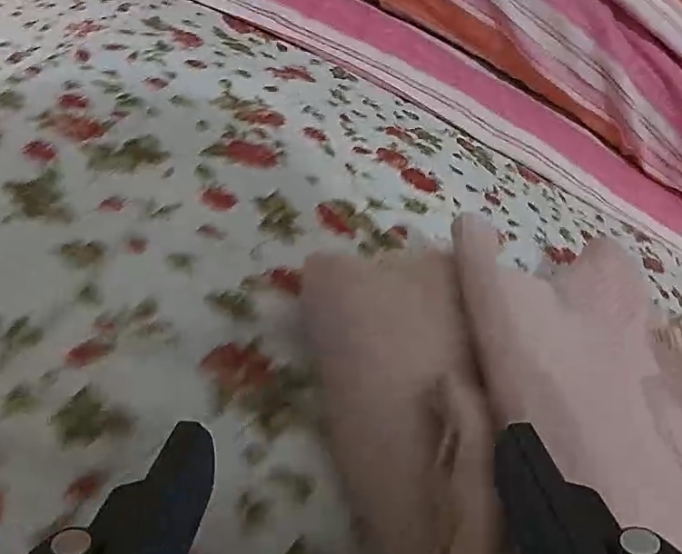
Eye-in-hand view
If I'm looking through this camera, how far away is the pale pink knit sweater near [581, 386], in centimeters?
17.6 cm
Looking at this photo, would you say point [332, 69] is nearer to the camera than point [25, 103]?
nope
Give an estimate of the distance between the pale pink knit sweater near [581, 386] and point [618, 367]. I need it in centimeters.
4.9 cm
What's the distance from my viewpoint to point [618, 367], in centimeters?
21.1 cm
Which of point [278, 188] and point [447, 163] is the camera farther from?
point [447, 163]
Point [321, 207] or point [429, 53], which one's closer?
point [321, 207]
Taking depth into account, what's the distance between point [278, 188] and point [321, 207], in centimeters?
2.0 cm
